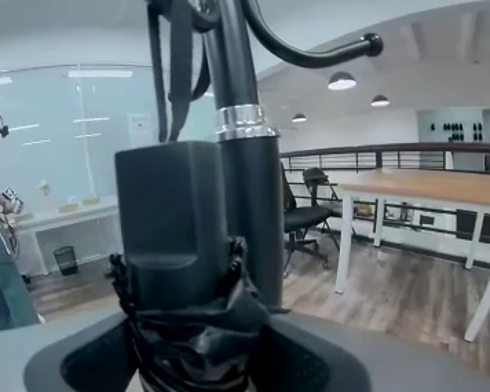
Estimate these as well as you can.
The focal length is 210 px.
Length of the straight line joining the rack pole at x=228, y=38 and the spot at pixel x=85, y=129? About 2.58 m
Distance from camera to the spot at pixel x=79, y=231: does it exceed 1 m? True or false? True
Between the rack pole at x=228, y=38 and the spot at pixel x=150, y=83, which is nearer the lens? The rack pole at x=228, y=38
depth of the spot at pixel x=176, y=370 About 0.07 m
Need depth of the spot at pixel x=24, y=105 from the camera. About 1.35 m
